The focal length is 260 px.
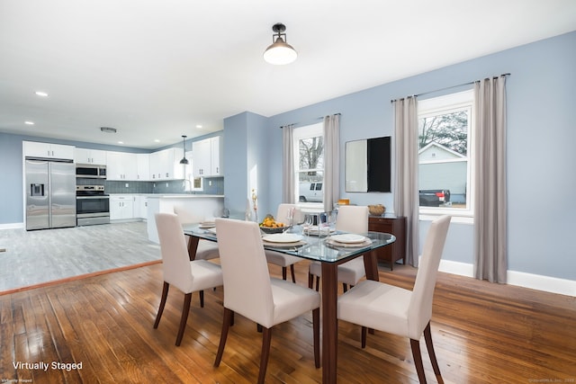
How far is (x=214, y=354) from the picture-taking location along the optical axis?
1733mm

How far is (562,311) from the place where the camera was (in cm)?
227

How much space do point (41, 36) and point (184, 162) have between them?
4.40 m

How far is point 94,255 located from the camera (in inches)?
167

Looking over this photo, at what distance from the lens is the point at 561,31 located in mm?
2584

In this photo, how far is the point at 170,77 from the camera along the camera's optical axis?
3504 millimetres

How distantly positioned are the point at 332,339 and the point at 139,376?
3.81ft

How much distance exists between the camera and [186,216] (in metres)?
3.16

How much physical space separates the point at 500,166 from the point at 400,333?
8.56 ft

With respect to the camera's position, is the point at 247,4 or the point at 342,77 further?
the point at 342,77

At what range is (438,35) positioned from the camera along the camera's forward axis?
2602 mm

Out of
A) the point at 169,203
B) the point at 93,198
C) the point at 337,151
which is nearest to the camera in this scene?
the point at 337,151

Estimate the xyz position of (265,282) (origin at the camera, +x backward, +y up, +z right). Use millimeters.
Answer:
(-1389, -485, -118)

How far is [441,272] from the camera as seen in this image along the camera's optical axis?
11.0 feet

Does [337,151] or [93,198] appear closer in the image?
[337,151]

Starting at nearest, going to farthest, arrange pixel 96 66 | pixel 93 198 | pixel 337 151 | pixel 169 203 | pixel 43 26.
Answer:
pixel 43 26
pixel 96 66
pixel 337 151
pixel 169 203
pixel 93 198

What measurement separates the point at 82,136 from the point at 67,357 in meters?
7.24

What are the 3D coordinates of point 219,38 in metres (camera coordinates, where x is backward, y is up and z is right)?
(-2.59, 1.53, -0.68)

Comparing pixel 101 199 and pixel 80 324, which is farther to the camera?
pixel 101 199

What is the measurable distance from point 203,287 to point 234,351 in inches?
19.2

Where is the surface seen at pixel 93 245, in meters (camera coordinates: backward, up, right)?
(-4.96, -1.03, -3.71)

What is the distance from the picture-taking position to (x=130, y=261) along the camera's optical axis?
13.0 ft

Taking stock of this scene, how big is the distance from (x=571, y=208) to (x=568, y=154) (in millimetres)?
546
